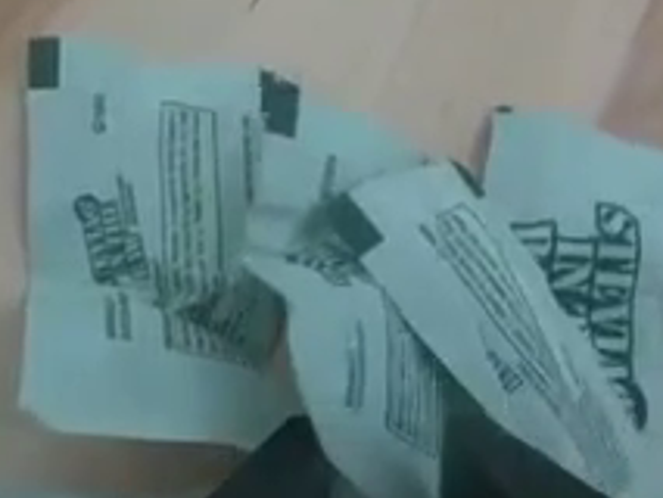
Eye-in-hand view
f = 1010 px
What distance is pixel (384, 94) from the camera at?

5.9 inches

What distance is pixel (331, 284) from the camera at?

4.9 inches

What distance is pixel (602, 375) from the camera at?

5.4 inches

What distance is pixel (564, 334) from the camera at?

5.3 inches

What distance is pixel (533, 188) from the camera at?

5.8 inches

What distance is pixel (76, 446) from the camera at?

4.9 inches

